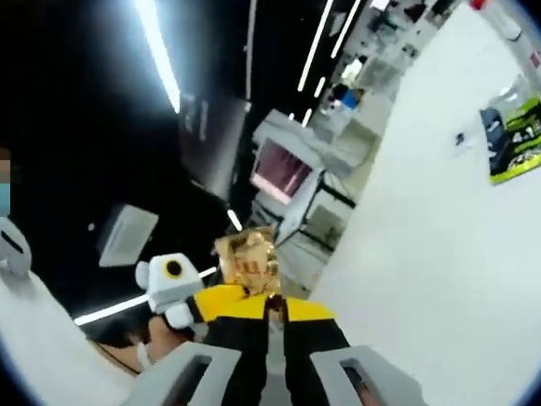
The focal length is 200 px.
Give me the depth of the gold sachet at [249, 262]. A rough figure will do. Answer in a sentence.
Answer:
Seen from the camera, the gold sachet at [249, 262] lies at a depth of 14 centimetres.
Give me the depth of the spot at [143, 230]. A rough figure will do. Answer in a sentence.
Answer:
Seen from the camera, the spot at [143, 230] lies at a depth of 236 centimetres.
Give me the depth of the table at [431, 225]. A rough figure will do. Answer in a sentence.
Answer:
Seen from the camera, the table at [431, 225] lies at a depth of 20 centimetres.
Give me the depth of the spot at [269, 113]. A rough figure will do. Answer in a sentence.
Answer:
Seen from the camera, the spot at [269, 113] lies at a depth of 463 centimetres.
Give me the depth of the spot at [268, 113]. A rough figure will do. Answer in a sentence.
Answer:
Seen from the camera, the spot at [268, 113] lies at a depth of 462 centimetres.
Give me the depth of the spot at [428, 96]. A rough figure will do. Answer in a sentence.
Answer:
Seen from the camera, the spot at [428, 96] lies at a depth of 35 centimetres.
